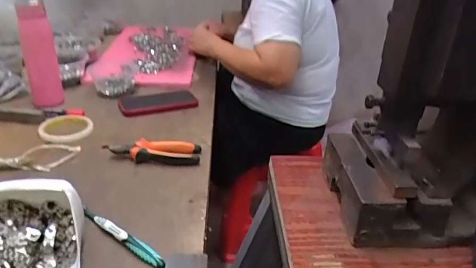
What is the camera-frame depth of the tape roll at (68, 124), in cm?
77.7
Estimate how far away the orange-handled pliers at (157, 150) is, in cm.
70.5
